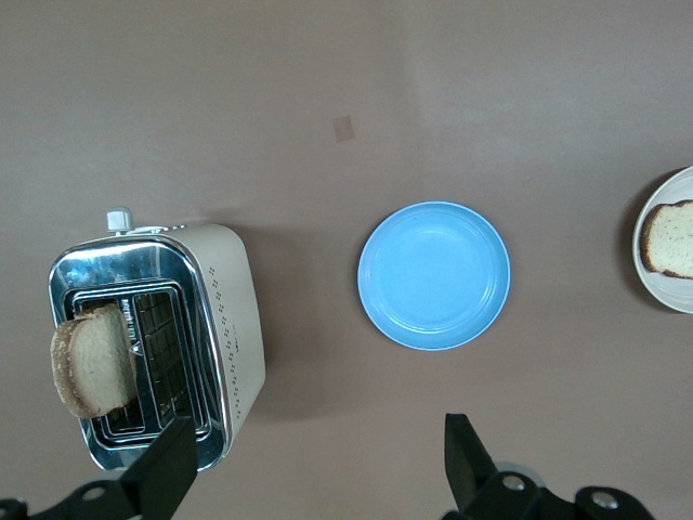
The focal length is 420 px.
**How far into the scene is the toaster at pixel (234, 314), counting from the camera? No need to be exact.**
approximately 47 cm

**Tell me the distance from the viewpoint to point (183, 299). No need to be exact.**
approximately 39 cm

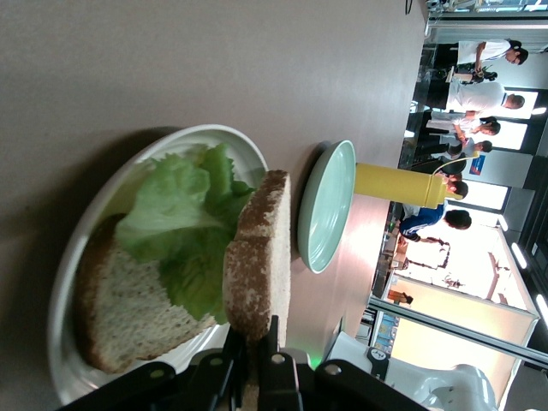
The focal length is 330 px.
**How far into the scene is the ruffled lettuce leaf at pixel (184, 232), counting from the camera? No need to be exact.**
approximately 18 cm

**Tell me the distance from the viewpoint to the bottom bread slice at pixel (121, 303). No need to be exact.**
approximately 18 cm

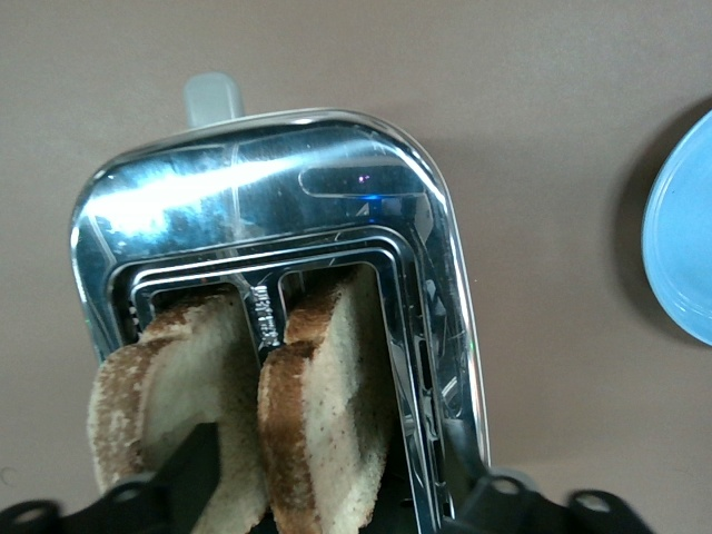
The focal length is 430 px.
**How far into the scene is point (299, 391), counting from the camera? No need to be exact.**
approximately 14 cm

**Tell me the distance from the viewpoint to the toaster at pixel (278, 234). No need to be exact.**
approximately 15 cm

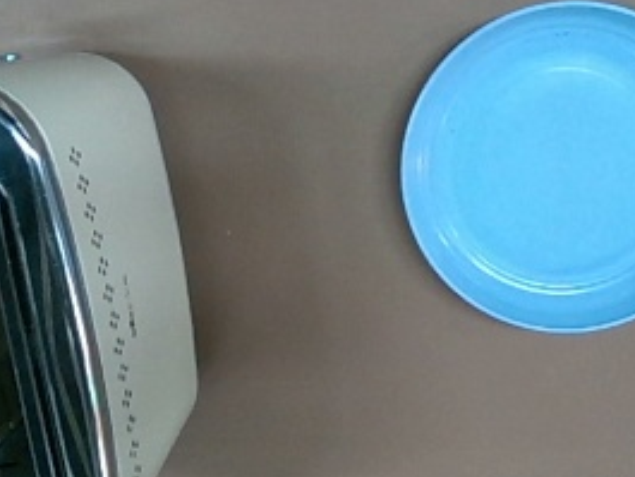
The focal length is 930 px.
**How far into the scene is the blue plate at pixel (571, 164), counting from the camera? No need to be exact.**
approximately 55 cm

**Tell me the distance from the viewpoint to point (44, 224). No need to be exact.**
approximately 41 cm

